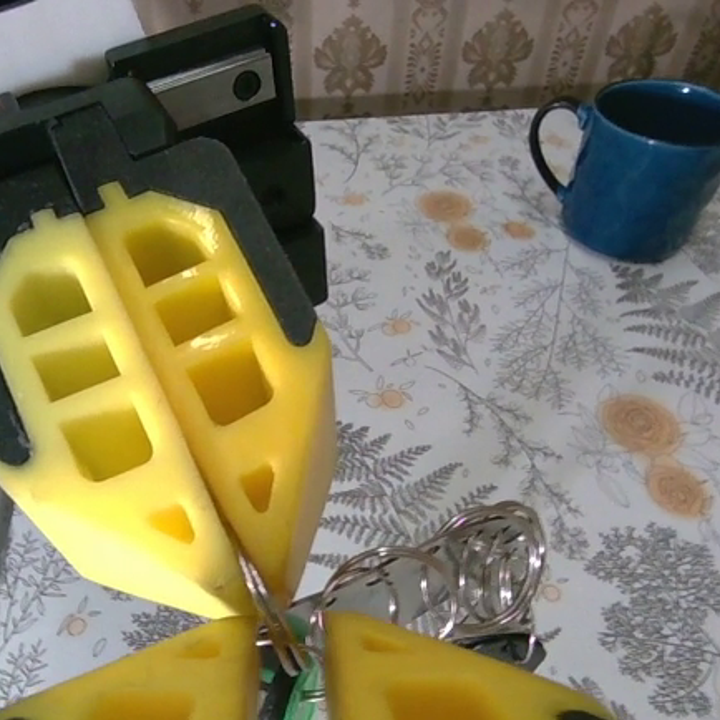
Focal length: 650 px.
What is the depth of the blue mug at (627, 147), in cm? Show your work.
True size: about 11.2 cm
Opposite edges: (577, 240), (665, 80)
Size in pixels = sqrt((665 - 577)^2 + (240 - 80)^2) = 183 px
Distance = focal length * true size / size in pixels = 650 * 11.2 / 183 = 39.8 cm
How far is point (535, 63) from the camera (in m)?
0.62
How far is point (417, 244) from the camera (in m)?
0.44
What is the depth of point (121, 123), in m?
0.11
